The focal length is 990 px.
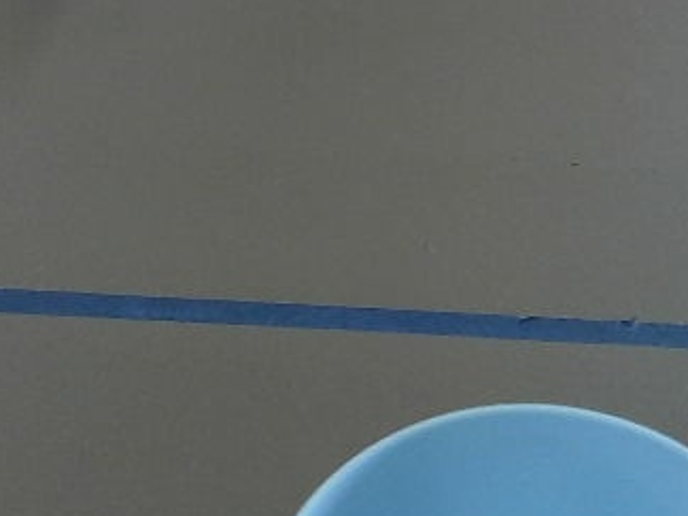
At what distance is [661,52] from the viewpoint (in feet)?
1.34

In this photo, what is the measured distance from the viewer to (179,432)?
265 millimetres

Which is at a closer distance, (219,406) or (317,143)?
(219,406)

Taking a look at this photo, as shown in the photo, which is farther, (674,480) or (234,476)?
(234,476)

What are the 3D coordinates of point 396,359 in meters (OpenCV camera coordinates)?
(0.015, 0.029, 0.284)

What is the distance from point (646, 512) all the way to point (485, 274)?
0.14m

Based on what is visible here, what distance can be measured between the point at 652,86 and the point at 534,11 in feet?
0.23

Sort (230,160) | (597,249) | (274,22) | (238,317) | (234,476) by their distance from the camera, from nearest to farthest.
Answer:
(234,476) → (238,317) → (597,249) → (230,160) → (274,22)

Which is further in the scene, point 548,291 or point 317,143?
point 317,143

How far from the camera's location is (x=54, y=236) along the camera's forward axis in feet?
1.05

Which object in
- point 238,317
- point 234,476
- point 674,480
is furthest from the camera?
point 238,317

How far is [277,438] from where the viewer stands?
0.865ft

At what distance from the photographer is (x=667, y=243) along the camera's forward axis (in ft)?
1.06

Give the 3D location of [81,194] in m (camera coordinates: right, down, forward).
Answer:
(-0.087, -0.021, 0.336)

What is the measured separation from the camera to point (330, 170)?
34.7 centimetres

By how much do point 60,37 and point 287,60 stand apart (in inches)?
3.66

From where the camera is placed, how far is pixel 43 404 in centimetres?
27.1

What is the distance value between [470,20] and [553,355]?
192mm

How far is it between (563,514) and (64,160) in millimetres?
231

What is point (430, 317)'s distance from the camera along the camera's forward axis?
0.30 meters

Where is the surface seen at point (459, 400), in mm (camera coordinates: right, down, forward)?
(32, 40, 273)

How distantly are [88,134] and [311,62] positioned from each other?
94 mm

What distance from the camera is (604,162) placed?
0.35 metres
